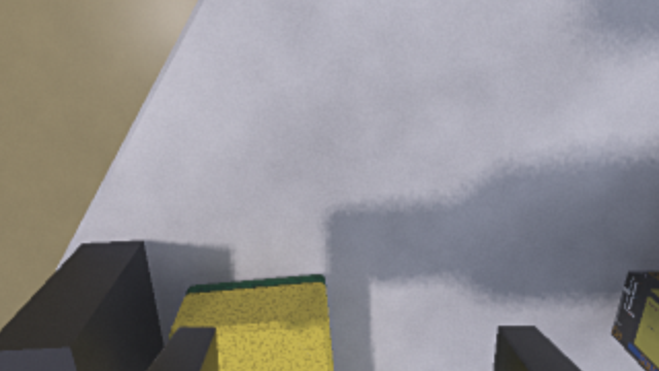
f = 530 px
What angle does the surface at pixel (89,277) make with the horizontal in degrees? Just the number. 90
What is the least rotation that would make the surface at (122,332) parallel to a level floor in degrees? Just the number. 90
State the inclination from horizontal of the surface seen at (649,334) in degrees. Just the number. 90
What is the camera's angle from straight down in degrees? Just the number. 18
